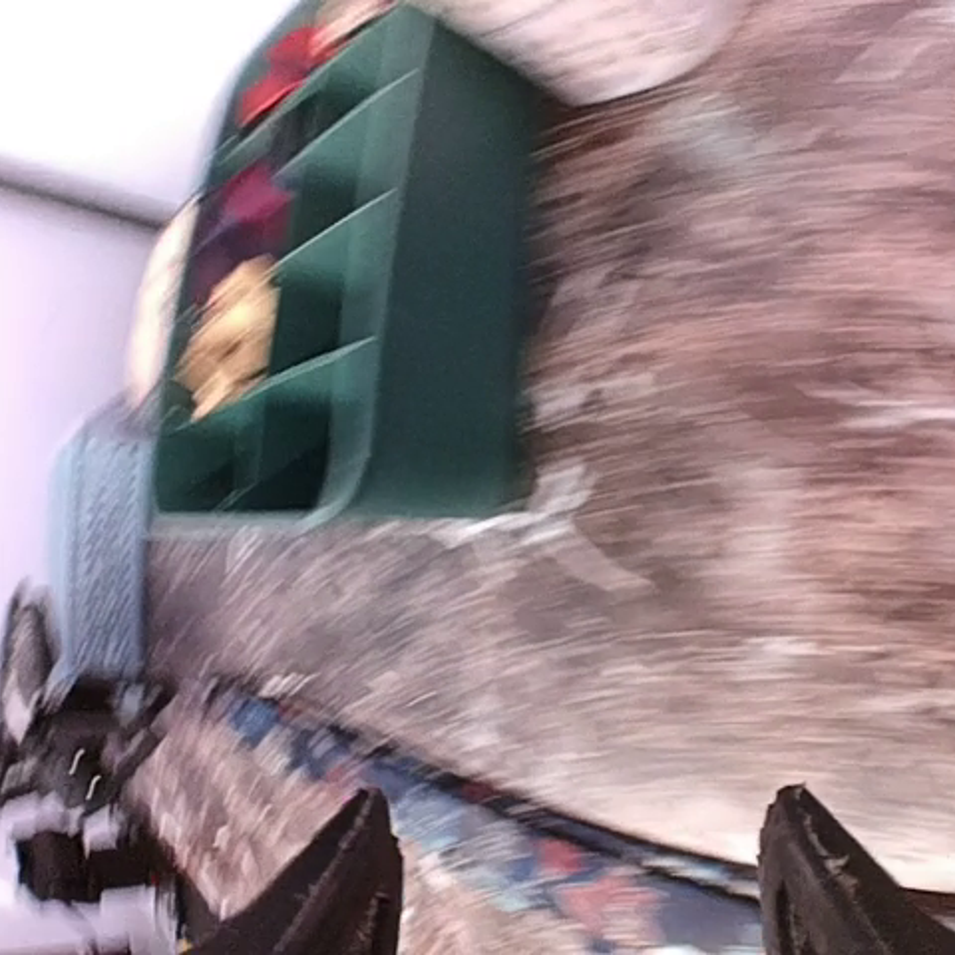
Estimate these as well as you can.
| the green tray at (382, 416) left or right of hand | Left. |
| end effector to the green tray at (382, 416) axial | 12.9 cm. |
